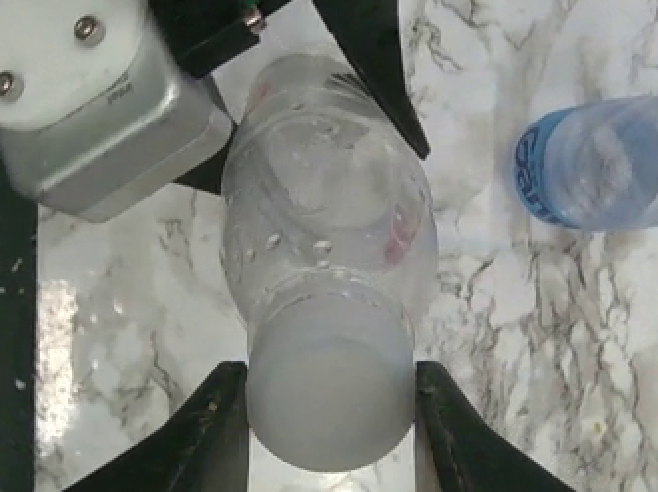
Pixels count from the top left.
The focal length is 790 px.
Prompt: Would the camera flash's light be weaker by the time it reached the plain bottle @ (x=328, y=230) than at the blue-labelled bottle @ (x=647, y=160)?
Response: No.

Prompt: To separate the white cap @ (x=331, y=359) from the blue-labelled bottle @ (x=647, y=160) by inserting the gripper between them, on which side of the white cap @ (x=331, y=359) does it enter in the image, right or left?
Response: Right.

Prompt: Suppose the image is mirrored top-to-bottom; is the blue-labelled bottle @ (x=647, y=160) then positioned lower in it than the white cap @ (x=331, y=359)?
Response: Yes.

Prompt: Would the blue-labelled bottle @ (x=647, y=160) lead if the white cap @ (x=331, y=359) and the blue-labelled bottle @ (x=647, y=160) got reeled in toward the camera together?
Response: No.

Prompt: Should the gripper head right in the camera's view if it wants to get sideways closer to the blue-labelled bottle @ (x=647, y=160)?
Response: Yes.

